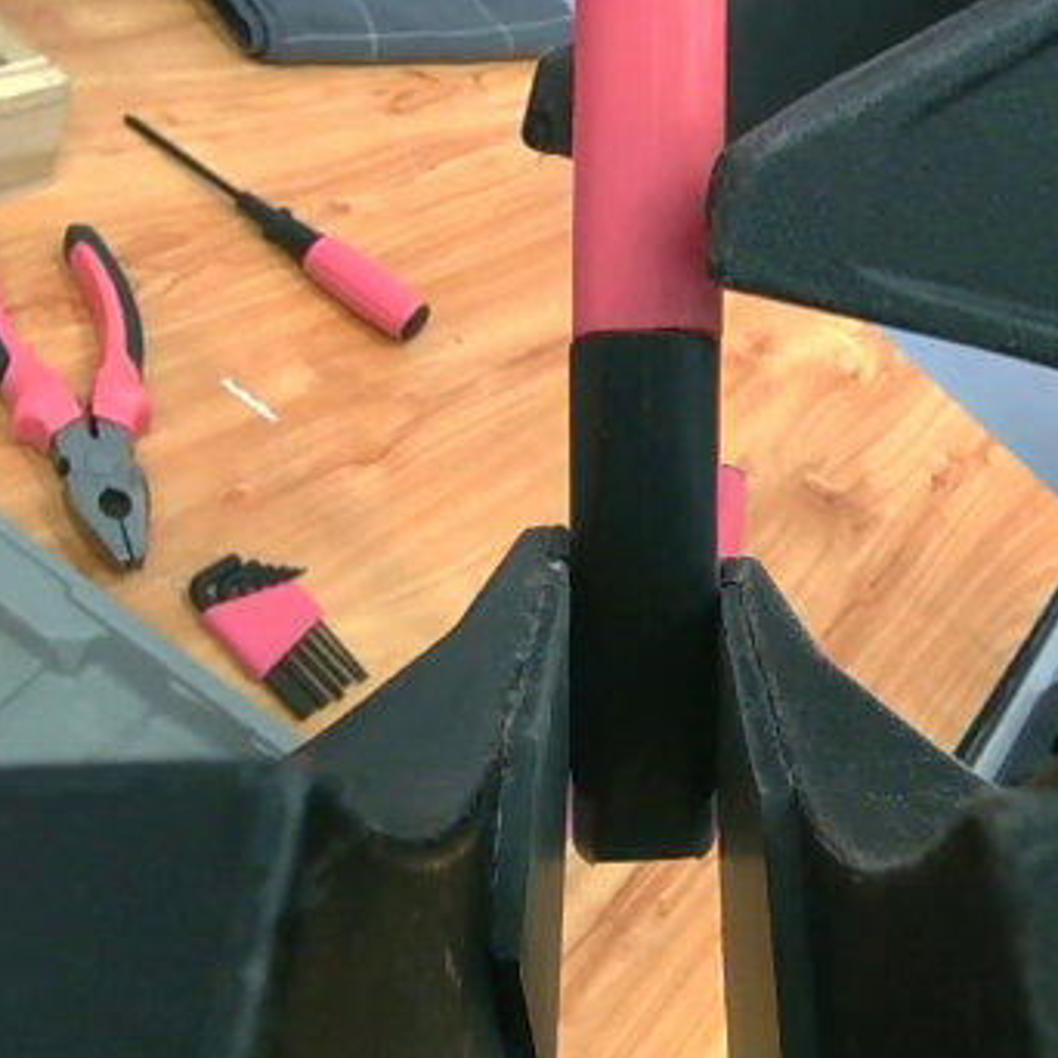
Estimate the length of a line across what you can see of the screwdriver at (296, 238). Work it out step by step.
Actual size ≈ 16.4 cm
Endpoints: (124, 116), (422, 328)
Size in the image = √((422 − 124)² + (328 − 116)²) = 366 px
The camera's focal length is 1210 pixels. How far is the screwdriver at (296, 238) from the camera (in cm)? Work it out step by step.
Depth = focal length × actual size ÷ size in the image = 1210 × 16.4 ÷ 366 = 54.2 cm
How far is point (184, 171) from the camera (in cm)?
52.4
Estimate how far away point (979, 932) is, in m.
0.038
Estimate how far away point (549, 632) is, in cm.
11.2
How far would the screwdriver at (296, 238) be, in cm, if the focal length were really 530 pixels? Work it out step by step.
Depth = focal length × actual size ÷ size in the image = 530 × 16.4 ÷ 366 = 23.7 cm
